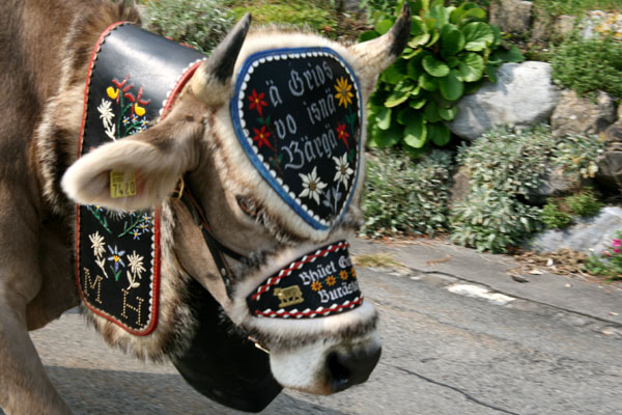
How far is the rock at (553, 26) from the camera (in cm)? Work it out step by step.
Edge pixels: (531, 25), (575, 25)
True size ≈ 37.7 cm
Size in the image = 575 − 531 = 44 px
Focal length ≈ 730 px
Depth = focal length × true size ÷ size in the image = 730 × 37.7 ÷ 44 = 625.5 cm
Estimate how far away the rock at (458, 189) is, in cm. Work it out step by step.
Edge pixels: (462, 165), (454, 206)
True size ≈ 33.7 cm
Size in the image = √((462 − 454)² + (206 − 165)²) = 42 px
Depth = focal length × true size ÷ size in the image = 730 × 33.7 ÷ 42 = 585.7 cm
